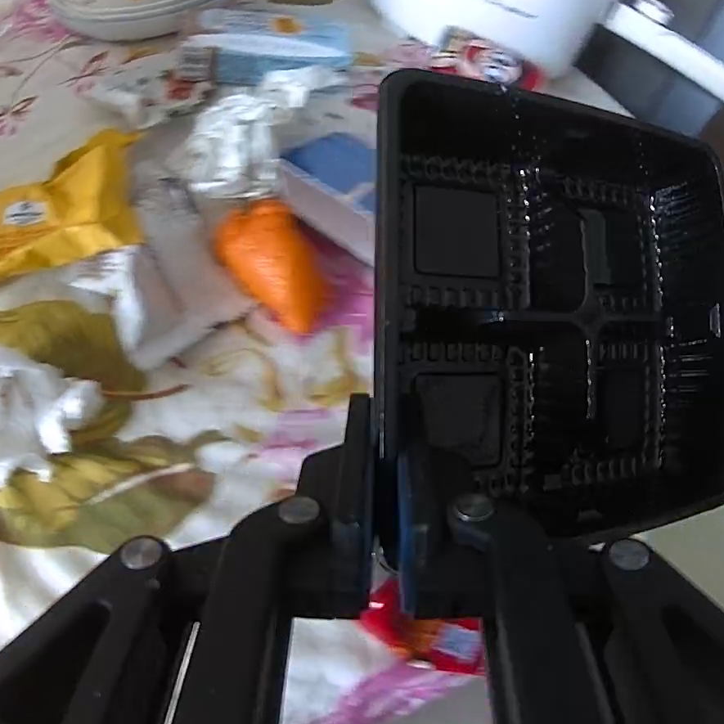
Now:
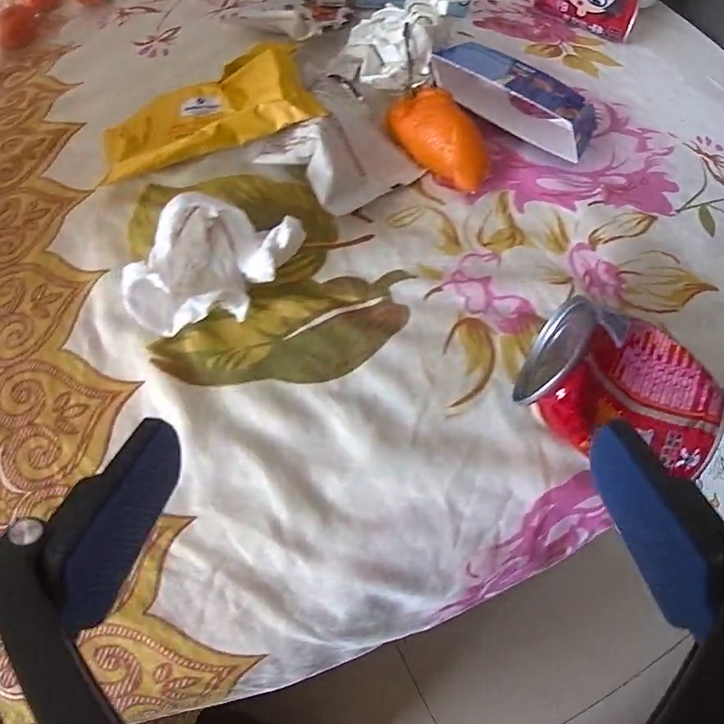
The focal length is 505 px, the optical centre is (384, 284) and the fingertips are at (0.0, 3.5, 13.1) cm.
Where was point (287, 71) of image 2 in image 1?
[113, 177]
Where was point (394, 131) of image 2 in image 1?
[223, 254]
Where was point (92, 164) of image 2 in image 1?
out of view
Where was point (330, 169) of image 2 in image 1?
[140, 311]
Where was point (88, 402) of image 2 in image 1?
out of view
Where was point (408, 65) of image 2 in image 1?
[247, 170]
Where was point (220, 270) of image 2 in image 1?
[18, 432]
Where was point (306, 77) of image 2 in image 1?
[135, 182]
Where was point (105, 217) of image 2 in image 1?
out of view
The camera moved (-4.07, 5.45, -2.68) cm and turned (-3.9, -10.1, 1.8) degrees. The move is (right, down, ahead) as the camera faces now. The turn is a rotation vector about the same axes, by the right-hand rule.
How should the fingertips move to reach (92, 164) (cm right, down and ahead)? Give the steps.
In image 1: out of view, so can't triangulate
Estimated depth ≈ 24.8 cm
Right of the camera ≈ -16.7 cm
Down from the camera ≈ -6.9 cm
Offset = (right, down, depth) - fingertips = (-16.7, -6.9, 24.8) - (0.0, 3.5, 13.1) = (-16.7, -10.4, 11.7) cm
If I closed now, would that point be between the fingertips? no
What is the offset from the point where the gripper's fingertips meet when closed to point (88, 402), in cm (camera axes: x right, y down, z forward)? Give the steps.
In image 1: out of view, so can't triangulate
Estimated depth ≈ 18.3 cm
Right of the camera ≈ -12.5 cm
Down from the camera ≈ 5.0 cm
Offset = (right, down, depth) - fingertips = (-12.5, 5.0, 18.3) - (0.0, 3.5, 13.1) = (-12.5, 1.5, 5.2) cm
If I closed now, would that point be between the fingertips? no
